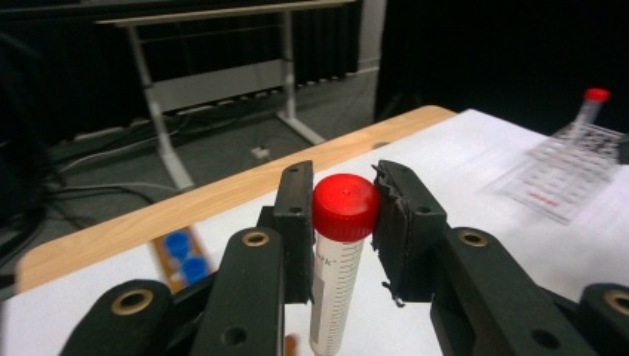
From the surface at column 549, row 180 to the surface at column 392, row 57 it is 4 ft.
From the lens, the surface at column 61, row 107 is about 6 ft away.
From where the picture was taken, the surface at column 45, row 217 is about 4 ft away.
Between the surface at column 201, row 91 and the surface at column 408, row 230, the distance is 6 ft.
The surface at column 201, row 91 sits 6 ft from the camera.
